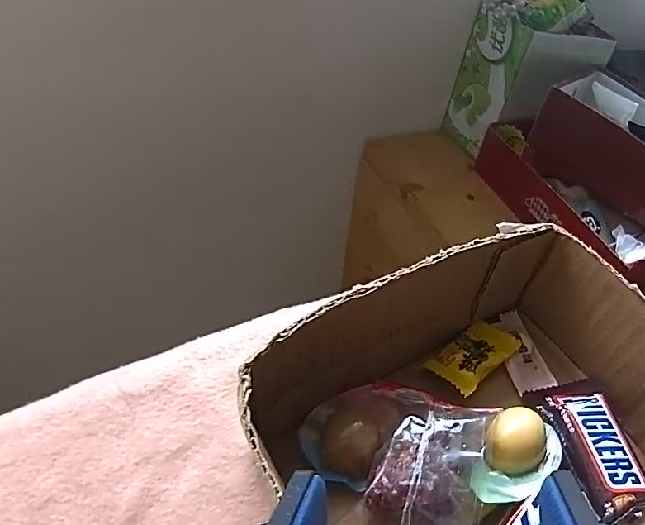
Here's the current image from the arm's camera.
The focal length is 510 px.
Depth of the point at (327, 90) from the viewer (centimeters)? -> About 69 cm.
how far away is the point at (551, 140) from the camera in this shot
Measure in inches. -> About 25 in.
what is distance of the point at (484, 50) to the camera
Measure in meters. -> About 0.69 m.
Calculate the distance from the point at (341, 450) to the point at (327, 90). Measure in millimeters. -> About 594 mm.
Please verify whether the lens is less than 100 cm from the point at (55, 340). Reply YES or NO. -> YES.
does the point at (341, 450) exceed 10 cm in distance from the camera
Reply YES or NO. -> YES.
